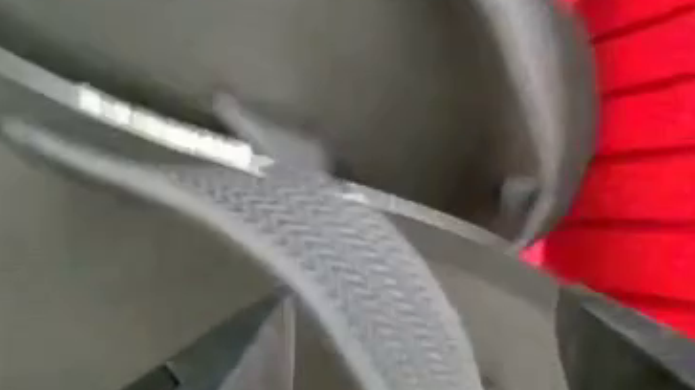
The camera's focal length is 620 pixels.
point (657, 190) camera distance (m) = 0.255
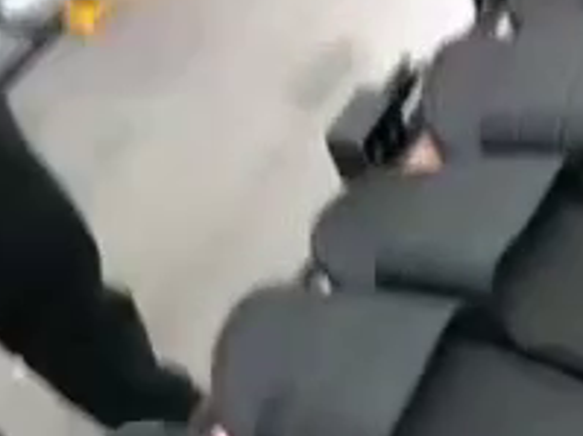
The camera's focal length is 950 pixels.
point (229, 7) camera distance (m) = 2.383
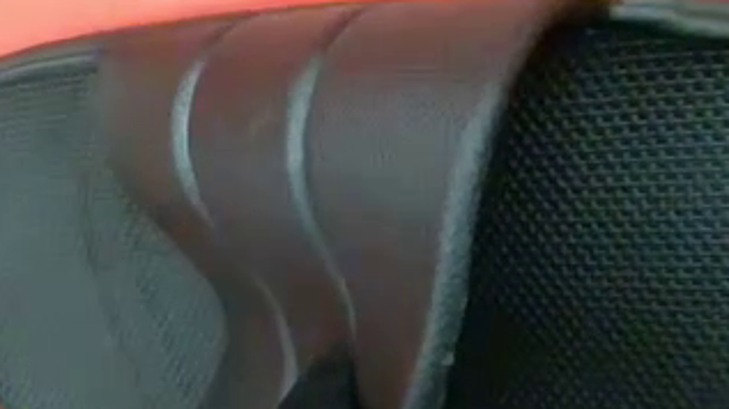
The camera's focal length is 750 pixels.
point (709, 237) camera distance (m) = 0.118
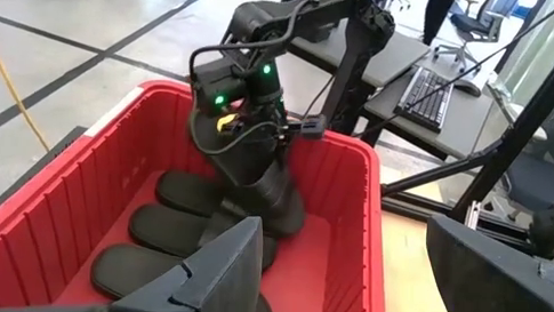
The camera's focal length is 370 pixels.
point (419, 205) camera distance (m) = 0.902
